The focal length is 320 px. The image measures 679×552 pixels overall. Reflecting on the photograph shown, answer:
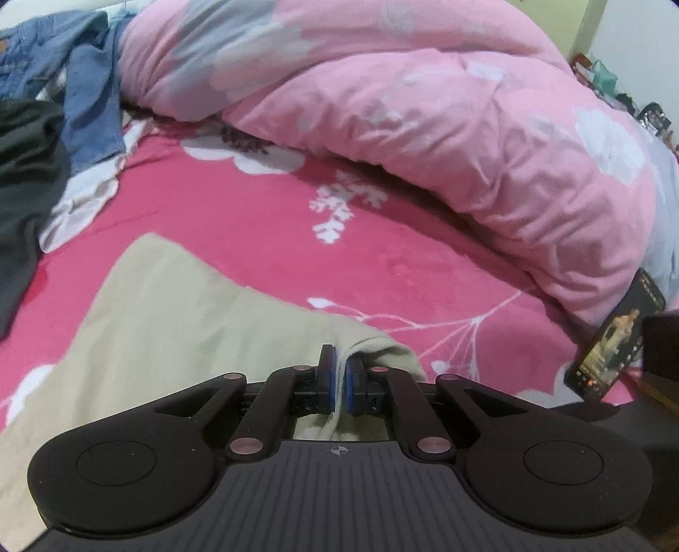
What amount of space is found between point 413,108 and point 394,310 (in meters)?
0.183

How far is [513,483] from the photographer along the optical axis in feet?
0.158

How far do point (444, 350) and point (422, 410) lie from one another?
0.204 meters

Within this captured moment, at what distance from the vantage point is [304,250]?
30.5cm

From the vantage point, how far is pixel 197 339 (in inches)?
6.97

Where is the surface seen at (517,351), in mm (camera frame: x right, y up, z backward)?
(179, -72, -282)

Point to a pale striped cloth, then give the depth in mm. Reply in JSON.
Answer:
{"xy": [80, 199], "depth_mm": 269}

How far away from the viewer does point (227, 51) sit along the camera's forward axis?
270 millimetres

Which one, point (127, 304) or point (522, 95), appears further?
point (522, 95)

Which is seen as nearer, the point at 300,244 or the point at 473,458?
the point at 473,458

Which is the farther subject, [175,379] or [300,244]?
[300,244]

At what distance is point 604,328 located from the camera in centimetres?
26.3

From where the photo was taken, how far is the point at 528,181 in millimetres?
244

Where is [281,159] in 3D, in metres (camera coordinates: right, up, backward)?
(-0.076, 0.160, -0.398)

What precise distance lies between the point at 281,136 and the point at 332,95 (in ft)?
0.304

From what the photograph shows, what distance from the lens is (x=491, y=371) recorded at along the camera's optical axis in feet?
0.864

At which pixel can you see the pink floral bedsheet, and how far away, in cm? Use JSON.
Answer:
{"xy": [238, 221], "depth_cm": 31.5}

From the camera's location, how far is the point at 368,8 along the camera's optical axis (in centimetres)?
24.2

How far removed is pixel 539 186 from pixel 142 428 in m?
0.317
